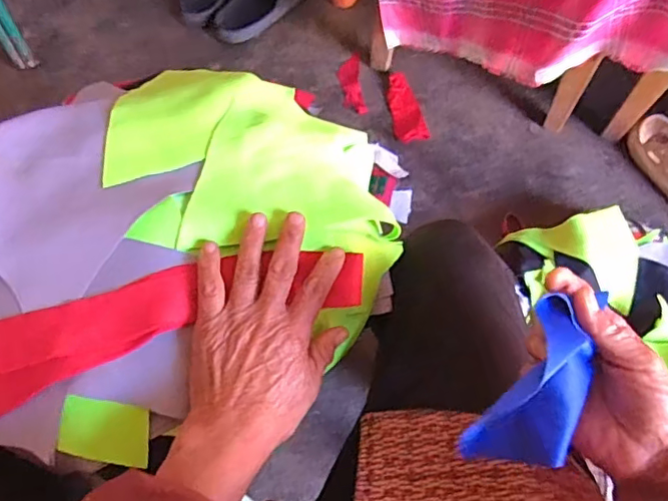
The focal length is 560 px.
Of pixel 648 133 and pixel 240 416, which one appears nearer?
pixel 240 416

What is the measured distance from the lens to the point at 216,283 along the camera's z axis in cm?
38.8

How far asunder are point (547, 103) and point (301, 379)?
33.65 inches

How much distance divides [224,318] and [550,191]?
76.6 cm

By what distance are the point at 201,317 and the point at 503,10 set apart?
0.68 meters

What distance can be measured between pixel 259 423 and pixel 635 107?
2.972 feet

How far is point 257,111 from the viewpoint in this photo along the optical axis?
470mm

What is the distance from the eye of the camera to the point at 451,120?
41.43 inches

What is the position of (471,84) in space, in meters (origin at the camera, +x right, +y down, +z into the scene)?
(0.270, -0.326, 1.098)

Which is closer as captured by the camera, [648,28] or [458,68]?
[648,28]

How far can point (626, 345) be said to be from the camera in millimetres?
332

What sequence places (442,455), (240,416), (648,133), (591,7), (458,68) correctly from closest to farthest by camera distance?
(240,416), (442,455), (591,7), (648,133), (458,68)

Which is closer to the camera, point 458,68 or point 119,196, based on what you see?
point 119,196

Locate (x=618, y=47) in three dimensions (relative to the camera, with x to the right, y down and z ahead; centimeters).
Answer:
(38.9, -27.7, 76.3)

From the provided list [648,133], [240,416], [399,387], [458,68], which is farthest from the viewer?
[458,68]

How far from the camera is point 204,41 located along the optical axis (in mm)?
1147

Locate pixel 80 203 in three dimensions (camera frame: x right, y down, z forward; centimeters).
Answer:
(-18.6, -3.4, 41.1)

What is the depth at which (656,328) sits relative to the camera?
77.8 centimetres

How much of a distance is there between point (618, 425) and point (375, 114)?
0.80 metres

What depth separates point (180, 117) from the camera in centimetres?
46.2

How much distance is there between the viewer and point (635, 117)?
969 mm

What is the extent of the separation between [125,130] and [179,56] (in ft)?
2.49

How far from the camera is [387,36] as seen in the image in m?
0.98
